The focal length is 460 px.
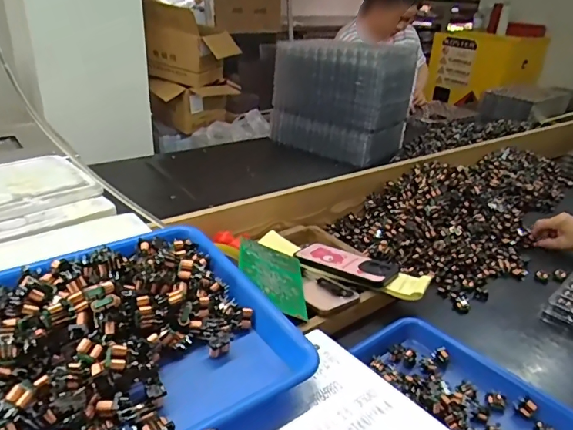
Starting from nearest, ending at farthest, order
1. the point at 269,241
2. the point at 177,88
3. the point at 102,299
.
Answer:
the point at 102,299
the point at 269,241
the point at 177,88

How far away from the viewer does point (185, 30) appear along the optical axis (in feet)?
6.17

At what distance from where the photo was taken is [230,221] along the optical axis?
2.564 feet

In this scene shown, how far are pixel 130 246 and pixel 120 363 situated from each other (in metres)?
0.16

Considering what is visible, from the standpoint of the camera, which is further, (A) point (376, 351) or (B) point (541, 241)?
(B) point (541, 241)

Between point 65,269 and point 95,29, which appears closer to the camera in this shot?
point 65,269

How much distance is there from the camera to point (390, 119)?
1.30 metres

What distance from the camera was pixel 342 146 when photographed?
4.357ft

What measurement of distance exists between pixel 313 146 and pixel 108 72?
972mm

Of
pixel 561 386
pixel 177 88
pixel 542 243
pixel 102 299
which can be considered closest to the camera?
pixel 102 299

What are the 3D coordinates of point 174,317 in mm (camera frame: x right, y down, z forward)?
(-102, 94, 424)

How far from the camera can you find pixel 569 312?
0.72 meters

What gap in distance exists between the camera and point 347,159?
1332 millimetres

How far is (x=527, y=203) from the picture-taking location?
1.13 metres

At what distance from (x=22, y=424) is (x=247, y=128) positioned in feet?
5.96

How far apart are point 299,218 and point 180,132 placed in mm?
1407

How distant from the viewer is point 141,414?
351 millimetres

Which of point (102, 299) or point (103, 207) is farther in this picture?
point (103, 207)

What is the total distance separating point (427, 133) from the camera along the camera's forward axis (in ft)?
5.31

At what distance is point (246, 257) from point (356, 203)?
38.6cm

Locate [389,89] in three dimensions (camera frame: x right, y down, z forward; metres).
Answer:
(0.282, -0.345, 1.273)

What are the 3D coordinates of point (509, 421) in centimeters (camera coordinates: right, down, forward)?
(26.5, 24.5, 55.2)

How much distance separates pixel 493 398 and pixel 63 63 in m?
1.79
